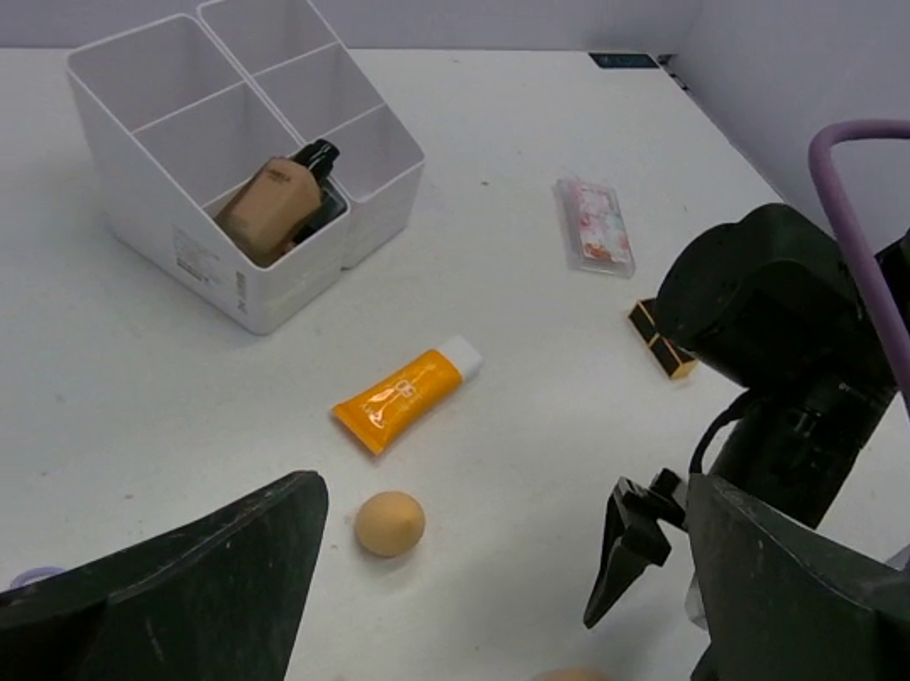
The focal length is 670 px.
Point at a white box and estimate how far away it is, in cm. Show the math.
Position in the image: (337, 237)
Edge pixels: (114, 234), (353, 57)
Size in the image = √((353 - 114)² + (234 - 57)²) = 297 px
Actual size ≈ 22.2 cm
Distance = focal length × actual size / size in the image = 670 × 22.2 / 297 = 50.1 cm
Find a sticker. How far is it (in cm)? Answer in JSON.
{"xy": [202, 266], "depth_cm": 44.3}
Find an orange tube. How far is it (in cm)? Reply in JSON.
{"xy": [401, 401], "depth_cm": 46.3}
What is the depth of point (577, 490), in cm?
49.0
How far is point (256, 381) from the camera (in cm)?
45.5
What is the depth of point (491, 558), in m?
0.440
